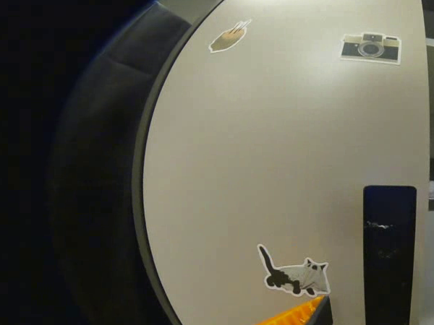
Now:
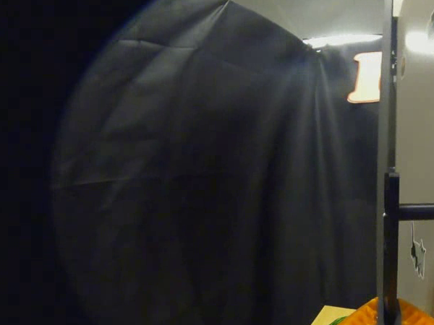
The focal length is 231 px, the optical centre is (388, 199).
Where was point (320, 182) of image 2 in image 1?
hidden
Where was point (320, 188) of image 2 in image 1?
hidden
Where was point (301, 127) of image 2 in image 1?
hidden
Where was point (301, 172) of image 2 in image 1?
hidden
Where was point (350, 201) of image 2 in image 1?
hidden
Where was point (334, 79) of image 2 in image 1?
hidden
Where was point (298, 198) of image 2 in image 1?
hidden
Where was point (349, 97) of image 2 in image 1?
hidden
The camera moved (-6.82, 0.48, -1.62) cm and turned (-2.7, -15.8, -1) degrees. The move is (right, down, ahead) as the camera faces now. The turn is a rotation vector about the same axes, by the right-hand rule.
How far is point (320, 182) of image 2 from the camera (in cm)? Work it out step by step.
Same point in image 1: hidden, so can't triangulate
Depth by eye ≈ 34.7 cm
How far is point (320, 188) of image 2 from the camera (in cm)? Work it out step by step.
Same point in image 1: hidden, so can't triangulate
Depth by eye ≈ 34.7 cm
